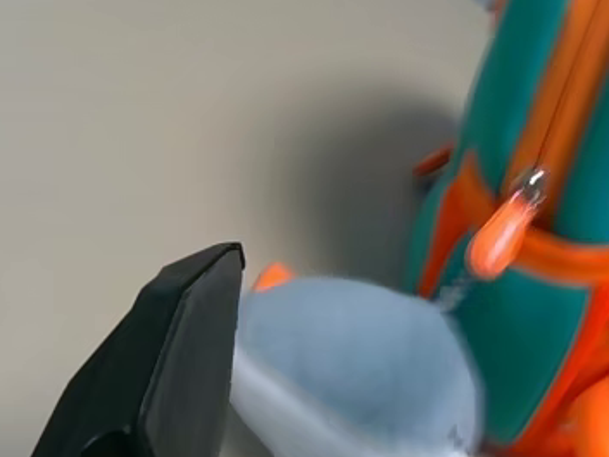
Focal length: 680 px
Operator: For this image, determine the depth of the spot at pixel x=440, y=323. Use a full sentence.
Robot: The spot at pixel x=440, y=323 appears at a camera distance of 0.235 metres.
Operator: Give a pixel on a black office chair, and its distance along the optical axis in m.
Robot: No black office chair in view, so I can't say.
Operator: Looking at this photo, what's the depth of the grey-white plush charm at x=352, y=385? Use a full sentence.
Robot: From where the picture was taken, the grey-white plush charm at x=352, y=385 is about 0.211 metres away.
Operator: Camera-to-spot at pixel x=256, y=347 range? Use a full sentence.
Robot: The spot at pixel x=256, y=347 has a depth from the camera of 0.212 metres.
